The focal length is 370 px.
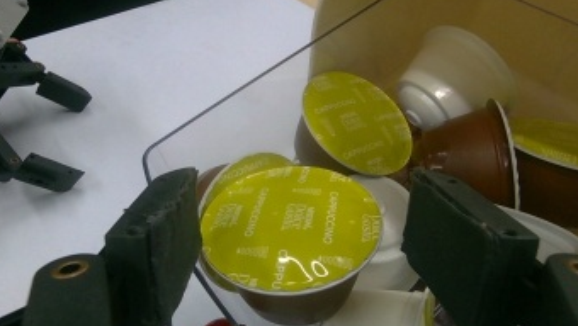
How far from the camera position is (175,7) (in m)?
0.471

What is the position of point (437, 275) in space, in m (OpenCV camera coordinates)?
(0.033, 0.025, 0.083)

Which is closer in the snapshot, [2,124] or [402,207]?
[402,207]

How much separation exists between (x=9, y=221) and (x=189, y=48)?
0.253 metres

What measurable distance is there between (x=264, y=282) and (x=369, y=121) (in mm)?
96

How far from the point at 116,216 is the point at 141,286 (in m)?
0.230

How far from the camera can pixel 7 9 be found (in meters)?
0.230

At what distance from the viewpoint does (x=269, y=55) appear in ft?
1.390

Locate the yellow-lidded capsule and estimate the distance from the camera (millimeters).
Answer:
(289, 226), 103 millimeters

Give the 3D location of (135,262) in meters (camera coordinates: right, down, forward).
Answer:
(-0.027, 0.018, 0.064)

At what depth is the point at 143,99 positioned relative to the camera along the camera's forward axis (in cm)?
35.5

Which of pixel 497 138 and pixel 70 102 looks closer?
pixel 497 138

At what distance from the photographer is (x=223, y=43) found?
1.410ft

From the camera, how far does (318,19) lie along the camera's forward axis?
0.143 metres

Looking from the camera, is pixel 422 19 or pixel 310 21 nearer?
pixel 422 19

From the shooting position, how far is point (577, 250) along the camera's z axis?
102mm

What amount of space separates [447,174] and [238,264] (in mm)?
87

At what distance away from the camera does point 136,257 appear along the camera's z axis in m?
0.063
